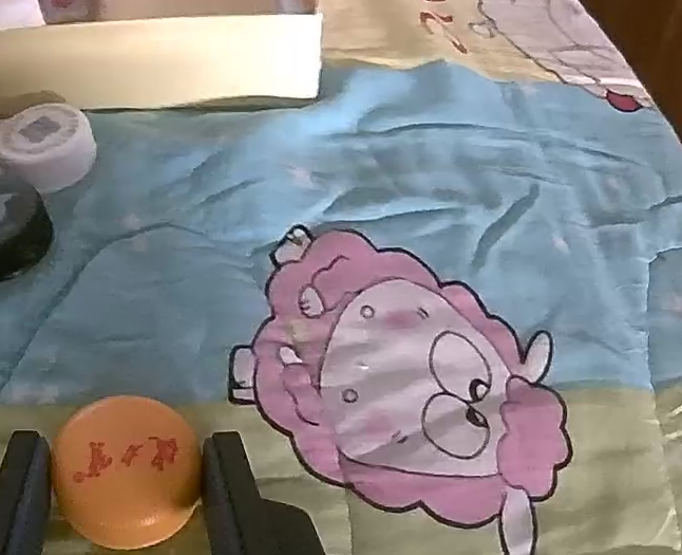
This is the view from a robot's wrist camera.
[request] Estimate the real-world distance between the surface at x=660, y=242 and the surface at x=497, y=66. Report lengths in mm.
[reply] About 93 mm, straight-line.
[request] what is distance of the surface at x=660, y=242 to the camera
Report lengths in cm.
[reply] It's 19.0 cm away.
